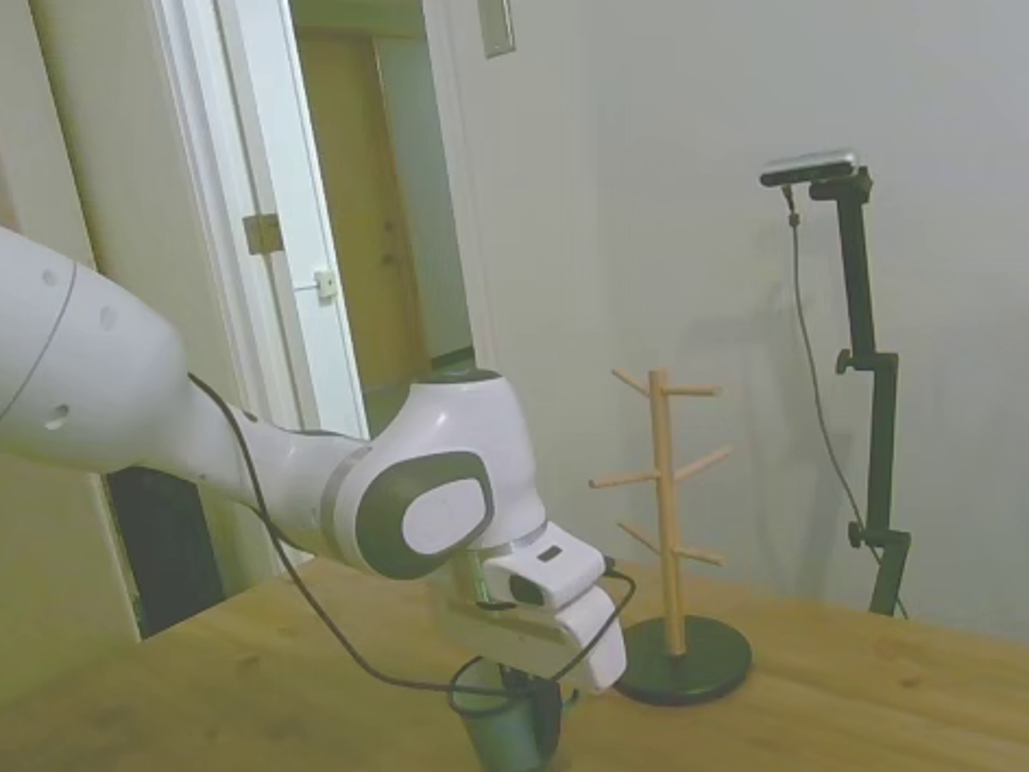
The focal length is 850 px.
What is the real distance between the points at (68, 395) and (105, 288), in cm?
6.3
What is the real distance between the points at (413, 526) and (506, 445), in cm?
10.2
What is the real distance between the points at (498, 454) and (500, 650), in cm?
18.6
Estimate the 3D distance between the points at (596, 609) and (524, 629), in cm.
7.3
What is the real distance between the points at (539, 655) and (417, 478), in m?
0.199
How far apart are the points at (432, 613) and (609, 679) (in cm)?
19.3
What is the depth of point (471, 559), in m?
0.654
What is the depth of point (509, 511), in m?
0.649
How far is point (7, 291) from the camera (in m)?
0.407
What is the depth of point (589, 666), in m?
0.637
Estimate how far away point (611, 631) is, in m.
0.648
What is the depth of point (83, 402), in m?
0.432
